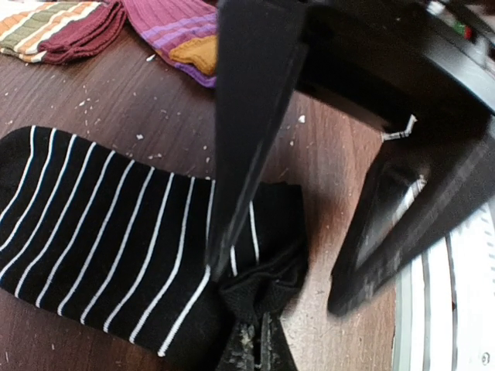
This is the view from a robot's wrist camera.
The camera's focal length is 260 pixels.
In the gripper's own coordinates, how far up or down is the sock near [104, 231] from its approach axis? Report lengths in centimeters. up by 3.2
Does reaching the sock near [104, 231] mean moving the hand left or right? left
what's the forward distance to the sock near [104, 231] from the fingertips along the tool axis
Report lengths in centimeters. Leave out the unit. 1.7
